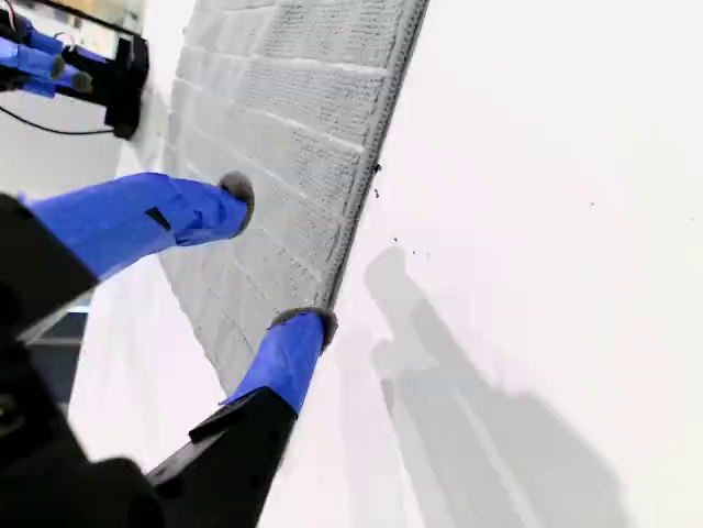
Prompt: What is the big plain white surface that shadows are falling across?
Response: A tabletop

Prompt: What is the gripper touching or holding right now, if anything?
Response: The edge of the grey cloth

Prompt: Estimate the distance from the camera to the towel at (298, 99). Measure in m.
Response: 0.213

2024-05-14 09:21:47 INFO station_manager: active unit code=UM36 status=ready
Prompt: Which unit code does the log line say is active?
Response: UM36

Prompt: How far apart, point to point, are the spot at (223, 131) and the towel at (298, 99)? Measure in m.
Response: 0.093

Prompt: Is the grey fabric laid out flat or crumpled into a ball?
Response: Laid out flat

